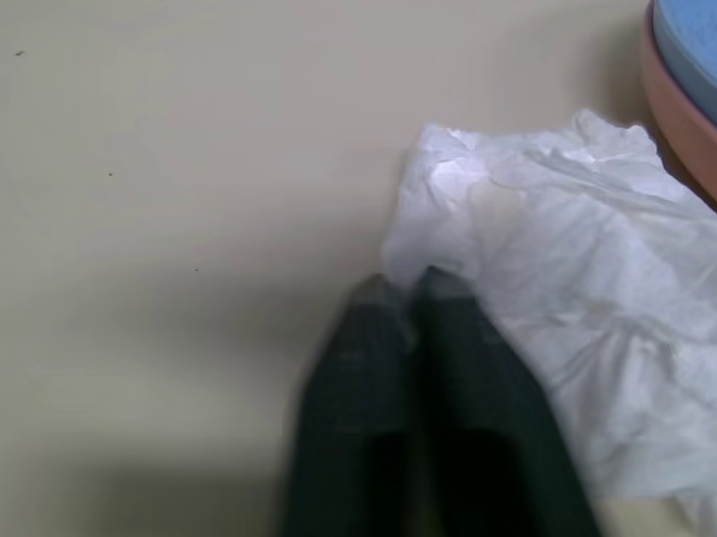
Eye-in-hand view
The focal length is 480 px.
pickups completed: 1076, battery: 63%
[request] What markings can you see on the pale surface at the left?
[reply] A few tiny dark specks
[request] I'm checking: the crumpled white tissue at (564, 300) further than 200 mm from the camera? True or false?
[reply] False
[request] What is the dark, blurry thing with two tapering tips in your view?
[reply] Your gripper's fingers
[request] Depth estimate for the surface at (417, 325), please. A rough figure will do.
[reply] Approximately 78 mm
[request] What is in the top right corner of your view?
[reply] Part of a rounded blue object and a pink one, nested together, is there.
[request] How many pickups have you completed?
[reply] 1076 pickups
